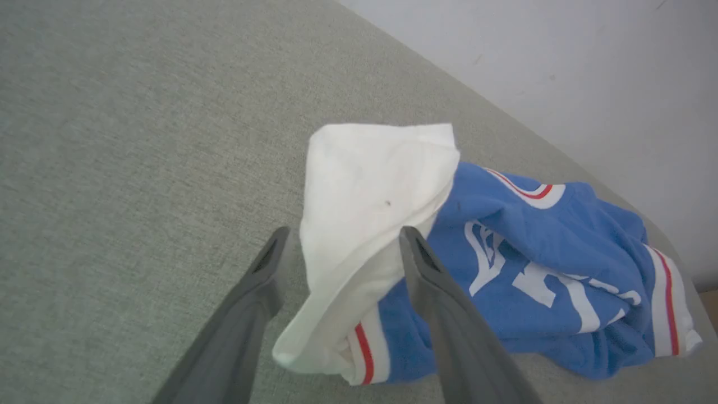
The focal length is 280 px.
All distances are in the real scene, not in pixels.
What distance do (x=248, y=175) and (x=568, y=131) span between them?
64.3 cm

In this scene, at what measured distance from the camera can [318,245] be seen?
0.121 meters

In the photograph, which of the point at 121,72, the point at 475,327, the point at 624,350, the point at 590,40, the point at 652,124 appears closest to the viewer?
the point at 475,327

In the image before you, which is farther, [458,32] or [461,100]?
[458,32]

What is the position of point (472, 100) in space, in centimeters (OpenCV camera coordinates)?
(13.4, -11.1, 31.5)

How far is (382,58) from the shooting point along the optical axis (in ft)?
0.900

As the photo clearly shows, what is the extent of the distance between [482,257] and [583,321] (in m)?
0.083

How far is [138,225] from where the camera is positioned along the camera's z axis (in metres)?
0.127

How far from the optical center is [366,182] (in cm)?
13.3

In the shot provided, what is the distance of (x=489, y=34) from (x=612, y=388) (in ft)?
1.595

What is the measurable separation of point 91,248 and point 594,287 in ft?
0.997

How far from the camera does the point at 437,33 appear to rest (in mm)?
466

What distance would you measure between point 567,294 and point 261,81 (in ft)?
0.850

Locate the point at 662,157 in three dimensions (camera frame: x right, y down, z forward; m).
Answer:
(0.635, -0.083, 0.535)

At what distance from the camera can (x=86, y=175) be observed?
127 mm

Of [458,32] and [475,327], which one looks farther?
[458,32]

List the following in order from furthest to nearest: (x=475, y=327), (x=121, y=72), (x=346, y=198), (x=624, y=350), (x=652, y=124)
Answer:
(x=652, y=124) > (x=624, y=350) > (x=121, y=72) > (x=346, y=198) > (x=475, y=327)

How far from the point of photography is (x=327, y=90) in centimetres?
21.2

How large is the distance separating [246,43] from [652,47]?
58.9 cm

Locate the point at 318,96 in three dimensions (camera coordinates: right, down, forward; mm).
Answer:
(-27, -74, 204)

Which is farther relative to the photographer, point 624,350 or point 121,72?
point 624,350

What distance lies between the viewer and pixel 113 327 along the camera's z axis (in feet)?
0.366

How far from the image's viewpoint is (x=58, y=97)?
0.135 metres
